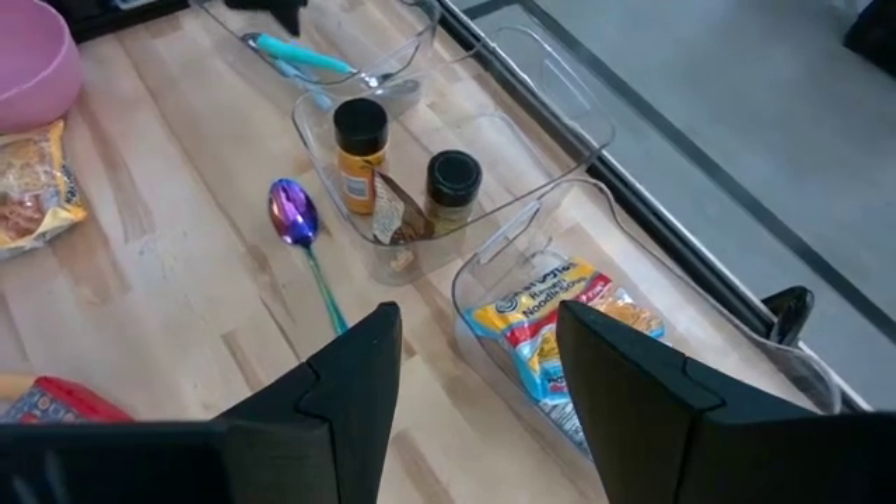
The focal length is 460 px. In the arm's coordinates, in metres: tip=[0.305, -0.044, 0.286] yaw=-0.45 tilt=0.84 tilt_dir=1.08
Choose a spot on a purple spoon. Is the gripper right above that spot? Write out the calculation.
Purple spoon: at (290, 205)
Where the gripper would land: (444, 441)
Gap right in the picture ≈ -0.146 m
Gap up in the picture ≈ 0.198 m
Picture right, in the arm's axes = (cos(yaw), sin(yaw)) = (cos(-0.45), sin(-0.45)) = (0.900, -0.435)
Picture up, in the arm's axes = (-sin(yaw), cos(yaw)) = (0.435, 0.900)
Move = gap right × picture right + gap up × picture up = -0.146 × (0.900, -0.435) + 0.198 × (0.435, 0.900) = (-0.045, 0.242) m
Target = tip + move = (0.305, -0.044) + (-0.045, 0.242) = (0.260, 0.198) m
Length of the move = √((-0.045)² + 0.242²) = 0.246 m
Lined up (within 0.02 m)? 0.246 ≥ 0.02, so no
